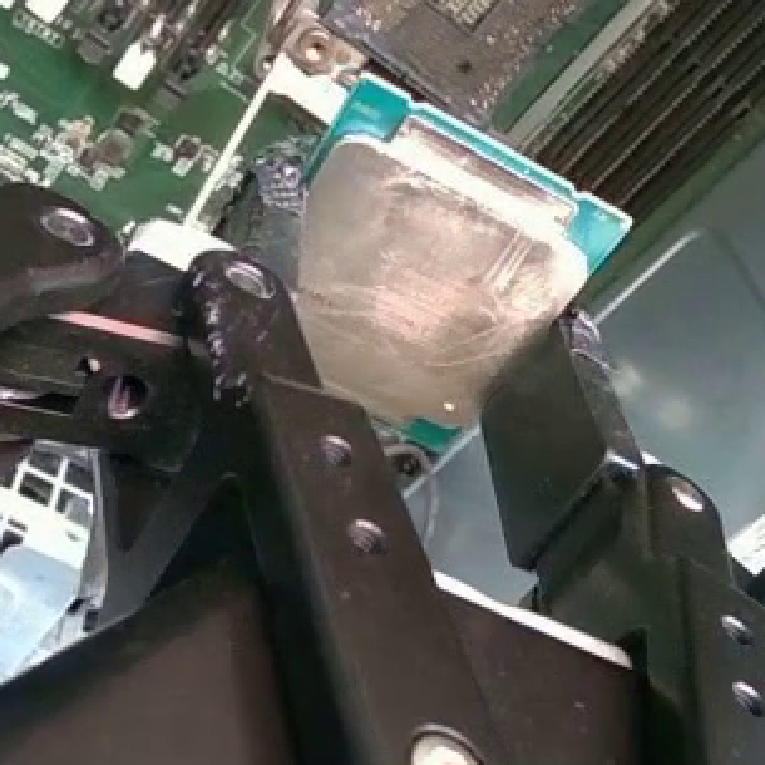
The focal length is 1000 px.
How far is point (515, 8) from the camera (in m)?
0.24
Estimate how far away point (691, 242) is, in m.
0.28
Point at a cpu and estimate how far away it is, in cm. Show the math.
Pixel: (427, 257)
Edges: (304, 202), (532, 332)
Span in pixels = sqrt((532 - 304)**2 + (332 - 202)**2) = 262 px
Actual span ~ 3.9 cm
Distance from the camera = focal length * actual span / span in pixels = 1000 * 3.9 / 262 = 14.9 cm
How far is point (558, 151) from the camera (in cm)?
26.8
